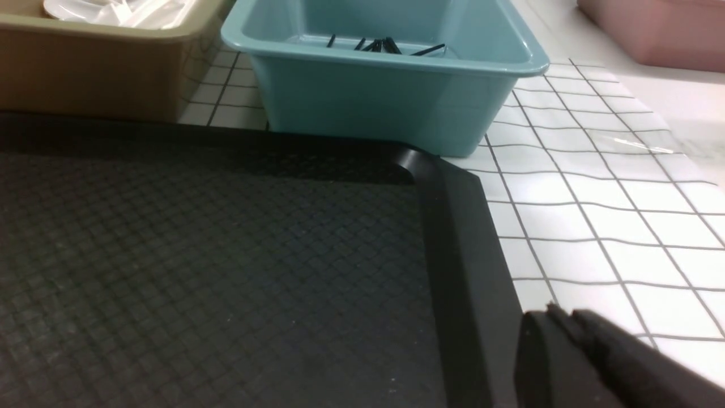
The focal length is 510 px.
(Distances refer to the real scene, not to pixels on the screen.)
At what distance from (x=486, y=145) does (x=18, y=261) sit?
1.158 ft

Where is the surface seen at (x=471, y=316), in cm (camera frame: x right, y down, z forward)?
(5.4, 5.6, 28.1)

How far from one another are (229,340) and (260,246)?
73 millimetres

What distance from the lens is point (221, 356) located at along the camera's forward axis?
0.854 ft

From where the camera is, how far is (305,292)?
0.298 meters

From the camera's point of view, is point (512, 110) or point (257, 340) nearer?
point (257, 340)

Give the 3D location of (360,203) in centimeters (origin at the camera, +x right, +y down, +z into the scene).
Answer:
(-0.9, -0.7, 36.8)

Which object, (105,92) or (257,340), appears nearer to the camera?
(257,340)

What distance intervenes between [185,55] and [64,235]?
14.9 cm

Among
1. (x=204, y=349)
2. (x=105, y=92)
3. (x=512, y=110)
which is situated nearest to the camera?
(x=204, y=349)

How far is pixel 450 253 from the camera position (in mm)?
322

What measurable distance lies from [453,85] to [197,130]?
0.198m

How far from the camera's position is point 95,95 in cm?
38.3

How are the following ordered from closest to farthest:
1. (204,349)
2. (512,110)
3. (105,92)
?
(204,349) < (105,92) < (512,110)

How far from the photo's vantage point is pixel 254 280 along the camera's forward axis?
0.991ft

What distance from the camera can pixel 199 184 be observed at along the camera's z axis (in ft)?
1.211

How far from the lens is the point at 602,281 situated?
0.330 meters

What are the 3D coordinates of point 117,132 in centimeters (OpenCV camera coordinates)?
(-19.4, -6.2, 39.2)

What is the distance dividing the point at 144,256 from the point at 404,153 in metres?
0.202

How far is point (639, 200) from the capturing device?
405mm

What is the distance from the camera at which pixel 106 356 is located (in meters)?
0.255

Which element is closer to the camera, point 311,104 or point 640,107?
point 311,104

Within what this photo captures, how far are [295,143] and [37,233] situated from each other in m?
0.184
